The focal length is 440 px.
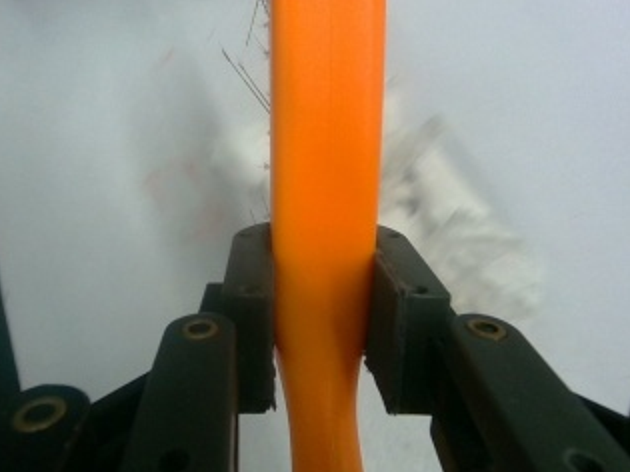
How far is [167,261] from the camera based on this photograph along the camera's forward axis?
21.1cm

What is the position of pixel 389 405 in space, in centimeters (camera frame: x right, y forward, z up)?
(1.3, 8.2, -3.1)

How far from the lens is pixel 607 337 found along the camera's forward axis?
218 millimetres

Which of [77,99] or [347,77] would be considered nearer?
[347,77]

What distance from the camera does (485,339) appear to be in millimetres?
71

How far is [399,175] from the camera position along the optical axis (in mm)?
235

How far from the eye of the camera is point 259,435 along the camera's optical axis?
0.19 m

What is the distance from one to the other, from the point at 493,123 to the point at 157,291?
0.20 m

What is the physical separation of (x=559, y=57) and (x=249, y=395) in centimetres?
28.8

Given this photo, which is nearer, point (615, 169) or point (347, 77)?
point (347, 77)

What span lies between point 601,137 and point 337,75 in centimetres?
23.6

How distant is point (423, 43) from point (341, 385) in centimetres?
24.0

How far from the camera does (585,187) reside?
0.802ft

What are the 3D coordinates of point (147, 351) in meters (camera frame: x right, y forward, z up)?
(-0.078, 0.196, -0.054)

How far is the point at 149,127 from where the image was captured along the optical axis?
0.774ft

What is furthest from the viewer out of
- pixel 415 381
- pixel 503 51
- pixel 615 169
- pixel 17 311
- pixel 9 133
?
pixel 503 51

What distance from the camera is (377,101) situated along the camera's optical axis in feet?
0.28

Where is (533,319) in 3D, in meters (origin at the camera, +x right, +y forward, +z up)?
(0.104, 0.217, -0.040)

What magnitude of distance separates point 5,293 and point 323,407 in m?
0.18

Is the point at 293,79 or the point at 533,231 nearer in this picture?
the point at 293,79

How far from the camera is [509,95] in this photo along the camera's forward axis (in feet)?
0.86

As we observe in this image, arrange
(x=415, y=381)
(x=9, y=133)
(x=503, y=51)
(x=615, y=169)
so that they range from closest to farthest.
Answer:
(x=415, y=381)
(x=9, y=133)
(x=615, y=169)
(x=503, y=51)

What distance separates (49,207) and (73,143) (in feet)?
0.13
